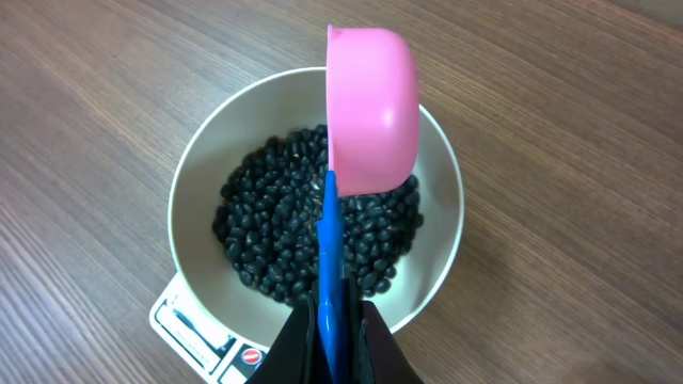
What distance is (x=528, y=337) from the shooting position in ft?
0.824

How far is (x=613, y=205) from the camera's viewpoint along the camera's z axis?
0.882ft

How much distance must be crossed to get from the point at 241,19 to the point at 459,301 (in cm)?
34.5

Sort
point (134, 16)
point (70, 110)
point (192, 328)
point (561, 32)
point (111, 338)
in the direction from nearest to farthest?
point (192, 328), point (111, 338), point (561, 32), point (70, 110), point (134, 16)

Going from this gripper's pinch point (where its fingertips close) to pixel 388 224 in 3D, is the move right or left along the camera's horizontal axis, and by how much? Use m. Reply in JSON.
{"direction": "right", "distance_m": 0.034}

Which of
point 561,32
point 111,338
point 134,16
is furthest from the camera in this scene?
point 134,16

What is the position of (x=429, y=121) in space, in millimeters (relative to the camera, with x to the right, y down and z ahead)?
(52, -40, 196)

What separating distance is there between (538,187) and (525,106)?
74 millimetres

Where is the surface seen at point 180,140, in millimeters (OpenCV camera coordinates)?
(-152, -49, 334)

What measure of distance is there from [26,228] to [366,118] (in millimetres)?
377

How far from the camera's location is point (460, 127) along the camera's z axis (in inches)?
11.89

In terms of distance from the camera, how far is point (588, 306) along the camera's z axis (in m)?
0.252

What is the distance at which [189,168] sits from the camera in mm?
214

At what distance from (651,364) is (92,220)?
0.466m

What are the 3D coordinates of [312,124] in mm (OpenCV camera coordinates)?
(-19, -50, 259)

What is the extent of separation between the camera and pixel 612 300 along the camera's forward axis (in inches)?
9.89

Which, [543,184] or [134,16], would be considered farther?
[134,16]

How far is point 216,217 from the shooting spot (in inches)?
9.37

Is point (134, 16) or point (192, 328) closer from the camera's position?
point (192, 328)

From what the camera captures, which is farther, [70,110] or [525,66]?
[70,110]

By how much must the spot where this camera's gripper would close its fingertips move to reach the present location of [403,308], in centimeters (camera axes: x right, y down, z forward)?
(3.5, 2.8, 9.0)

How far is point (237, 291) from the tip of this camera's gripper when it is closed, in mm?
142

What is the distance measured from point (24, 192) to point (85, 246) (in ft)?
0.321

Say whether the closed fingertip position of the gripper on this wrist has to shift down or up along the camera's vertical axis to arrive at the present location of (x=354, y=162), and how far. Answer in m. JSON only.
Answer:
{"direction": "up", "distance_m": 0.046}

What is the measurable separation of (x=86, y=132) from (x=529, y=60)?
17.19 inches

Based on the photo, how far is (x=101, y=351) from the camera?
0.948 feet

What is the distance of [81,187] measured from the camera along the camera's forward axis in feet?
1.097
